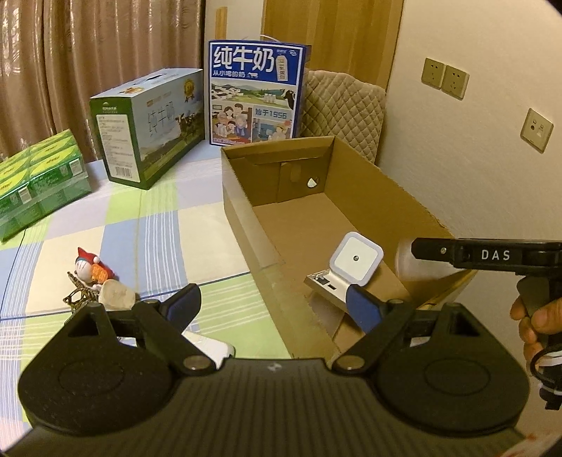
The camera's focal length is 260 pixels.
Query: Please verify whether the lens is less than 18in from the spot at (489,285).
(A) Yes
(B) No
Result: B
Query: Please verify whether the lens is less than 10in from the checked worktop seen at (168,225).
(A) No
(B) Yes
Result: A
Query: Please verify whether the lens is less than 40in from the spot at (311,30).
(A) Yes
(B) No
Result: A
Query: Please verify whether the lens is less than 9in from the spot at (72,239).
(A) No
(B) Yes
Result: A
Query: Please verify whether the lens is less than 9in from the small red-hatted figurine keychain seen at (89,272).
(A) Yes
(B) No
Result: B
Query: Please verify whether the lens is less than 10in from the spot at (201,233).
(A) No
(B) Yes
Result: A
